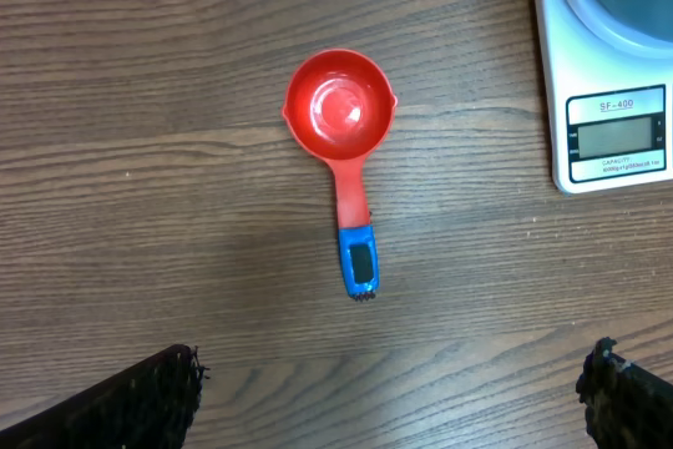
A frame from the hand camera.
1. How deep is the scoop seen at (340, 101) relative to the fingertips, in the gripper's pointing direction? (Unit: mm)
196 mm more.
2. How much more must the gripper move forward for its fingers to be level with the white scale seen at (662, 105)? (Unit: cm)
The white scale seen at (662, 105): 20.0 cm.
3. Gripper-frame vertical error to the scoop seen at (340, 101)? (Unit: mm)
Shift 29 mm up.
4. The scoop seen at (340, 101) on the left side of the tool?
Yes
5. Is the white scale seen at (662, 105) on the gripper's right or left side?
Going by the photo, right.
